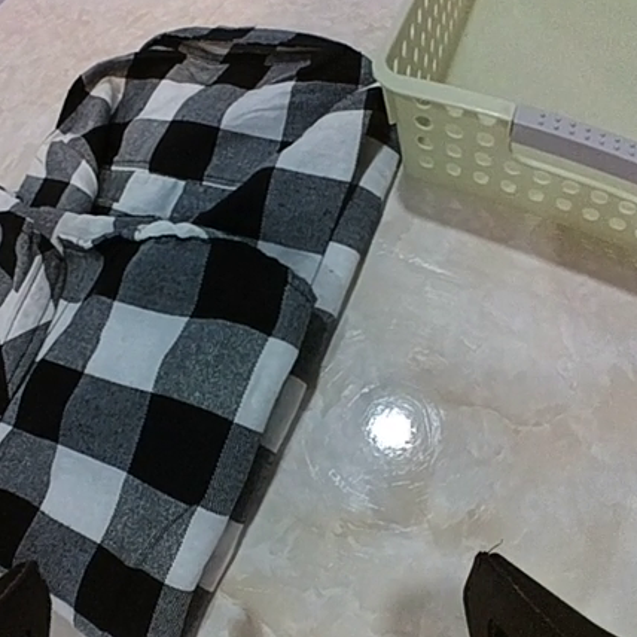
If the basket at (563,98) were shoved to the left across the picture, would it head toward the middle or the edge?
the middle
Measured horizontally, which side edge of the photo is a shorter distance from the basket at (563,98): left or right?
right
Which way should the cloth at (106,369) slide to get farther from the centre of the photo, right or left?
left
